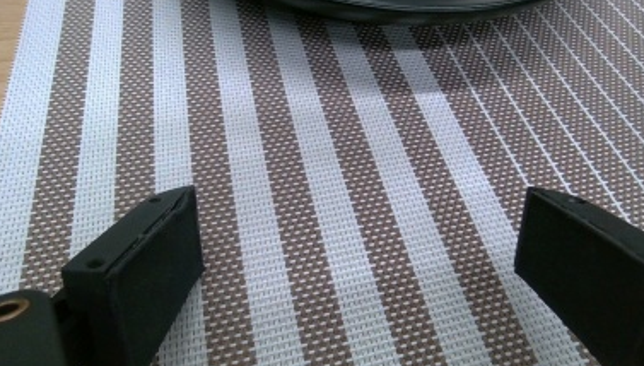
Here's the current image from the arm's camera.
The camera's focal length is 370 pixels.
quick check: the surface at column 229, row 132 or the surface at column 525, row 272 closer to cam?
the surface at column 525, row 272
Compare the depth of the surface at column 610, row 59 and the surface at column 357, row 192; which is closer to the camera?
the surface at column 357, row 192
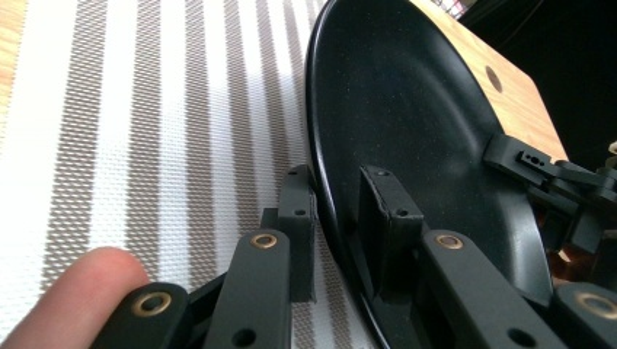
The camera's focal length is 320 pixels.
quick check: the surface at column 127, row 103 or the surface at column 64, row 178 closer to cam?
the surface at column 64, row 178
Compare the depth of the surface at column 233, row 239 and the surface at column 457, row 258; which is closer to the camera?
the surface at column 457, row 258
